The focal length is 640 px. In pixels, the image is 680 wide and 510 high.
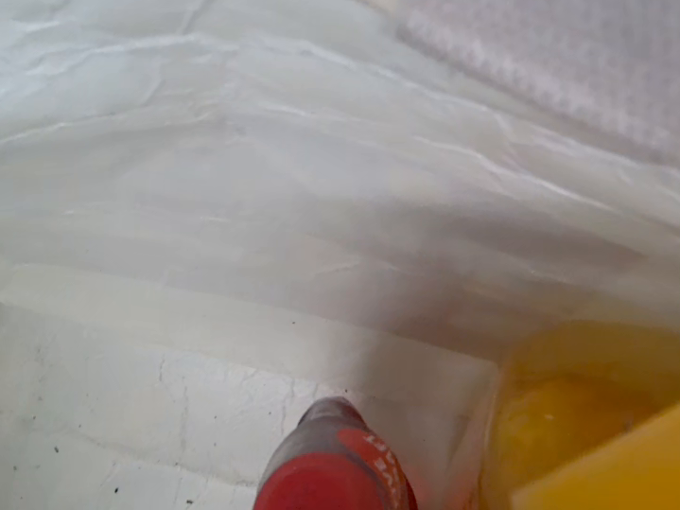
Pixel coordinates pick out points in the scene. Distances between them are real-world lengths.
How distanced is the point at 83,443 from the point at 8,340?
6.8cm

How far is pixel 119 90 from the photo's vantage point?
0.356ft

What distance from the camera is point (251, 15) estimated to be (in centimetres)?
9.0

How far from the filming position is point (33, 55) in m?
0.096

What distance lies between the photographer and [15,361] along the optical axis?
32.8cm

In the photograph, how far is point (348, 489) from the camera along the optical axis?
0.428 ft

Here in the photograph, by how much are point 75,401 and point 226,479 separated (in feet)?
0.289

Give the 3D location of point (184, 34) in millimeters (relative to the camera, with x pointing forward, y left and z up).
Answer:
(94, 24, 32)

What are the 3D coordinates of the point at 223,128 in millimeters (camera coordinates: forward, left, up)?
(125, 23, 24)

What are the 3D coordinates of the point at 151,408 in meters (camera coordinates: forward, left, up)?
(0.322, 0.097, -0.073)

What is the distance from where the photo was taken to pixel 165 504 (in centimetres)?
31.1

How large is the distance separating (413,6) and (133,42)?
0.045 metres

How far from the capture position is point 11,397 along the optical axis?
323 mm

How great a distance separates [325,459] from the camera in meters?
0.132

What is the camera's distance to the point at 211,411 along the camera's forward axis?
1.056 ft
